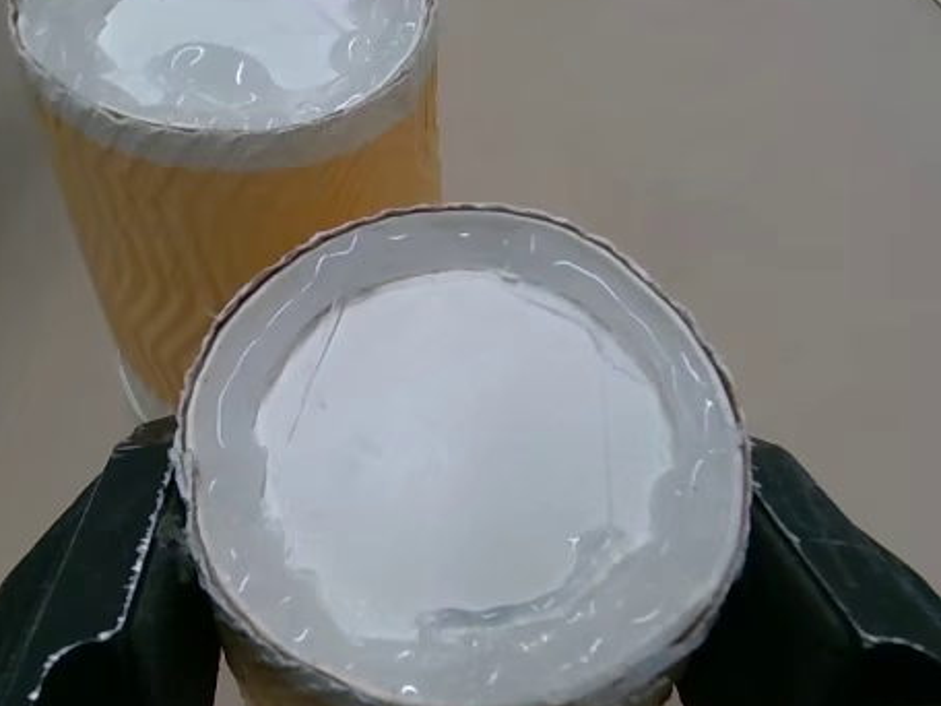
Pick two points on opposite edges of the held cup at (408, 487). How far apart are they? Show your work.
Actual span ≈ 4.7 cm
Edges: (177, 477), (750, 503)
Span in pixels = sqrt((750 - 177)^2 + (503 - 477)^2) = 574 px
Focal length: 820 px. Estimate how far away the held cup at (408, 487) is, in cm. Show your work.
Distance from the camera = focal length * actual span / span in pixels = 820 * 4.7 / 574 = 6.7 cm
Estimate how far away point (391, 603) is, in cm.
6.5
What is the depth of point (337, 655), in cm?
6.1
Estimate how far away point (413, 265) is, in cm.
8.1
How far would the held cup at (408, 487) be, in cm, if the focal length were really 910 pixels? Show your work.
Distance from the camera = focal length * actual span / span in pixels = 910 * 4.7 / 574 = 7.5 cm
